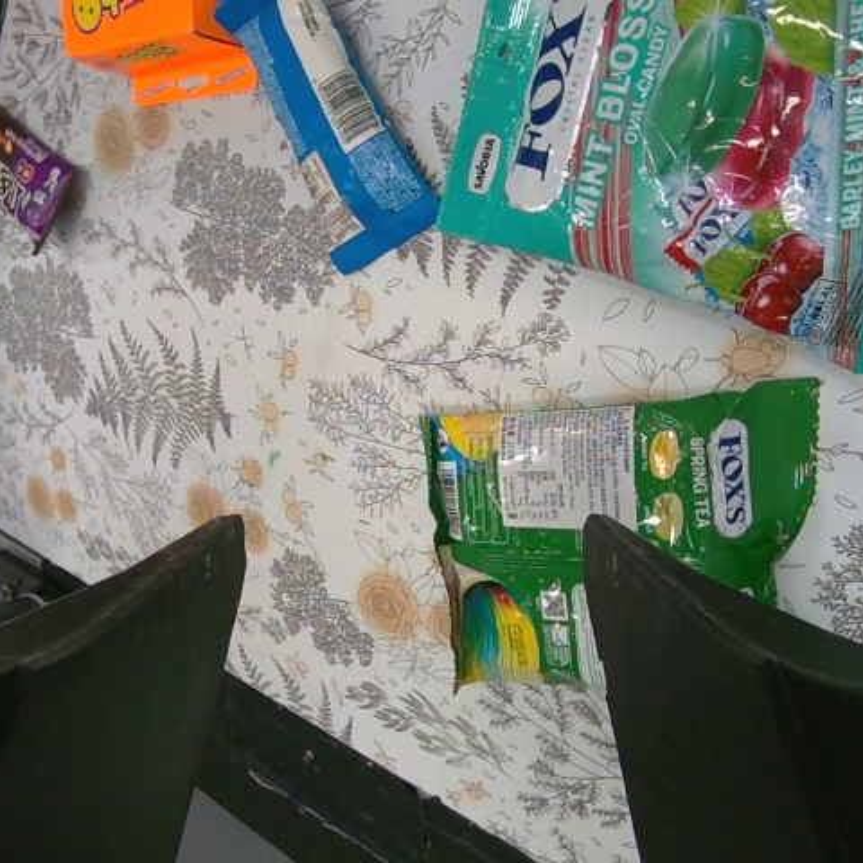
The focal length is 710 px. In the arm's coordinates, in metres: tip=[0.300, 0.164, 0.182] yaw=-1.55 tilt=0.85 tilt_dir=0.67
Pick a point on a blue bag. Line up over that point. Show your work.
Blue bag: pixel (367, 184)
Where the gripper would land: (640, 414)
Offset right in the image ≈ -0.126 m
Offset up in the image ≈ 0.091 m
Image right, in the arm's axes = (cos(yaw), sin(yaw)) = (cos(-1.55), sin(-1.55)) = (0.021, -1.000)
Image up, in the arm's axes = (-sin(yaw), cos(yaw)) = (1.000, 0.021)
Move = offset right * image right + offset up * image up = -0.126 * (0.021, -1.000) + 0.091 * (1.000, 0.021) = (0.088, 0.128) m
Target = tip + move = (0.300, 0.164) + (0.088, 0.128) = (0.388, 0.292) m
Length of the move = sqrt(0.088^2 + 0.128^2) = 0.155 m
Lined up to begin with (within 0.02 m)? 0.155 >= 0.02, so no
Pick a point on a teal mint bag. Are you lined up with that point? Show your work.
Teal mint bag: pixel (743, 157)
Where the gripper would land: (640, 414)
Offset right in the image ≈ 0.031 m
Offset up in the image ≈ 0.089 m
Image right, in the arm's axes = (cos(yaw), sin(yaw)) = (cos(-1.55), sin(-1.55)) = (0.021, -1.000)
Image up, in the arm's axes = (-sin(yaw), cos(yaw)) = (1.000, 0.021)
Move = offset right * image right + offset up * image up = 0.031 * (0.021, -1.000) + 0.089 * (1.000, 0.021) = (0.090, -0.029) m
Target = tip + move = (0.300, 0.164) + (0.090, -0.029) = (0.390, 0.135) m
Length of the move = sqrt(0.090^2 + (-0.029)^2) = 0.095 m
Lined up (within 0.02 m)? 0.095 >= 0.02, so no
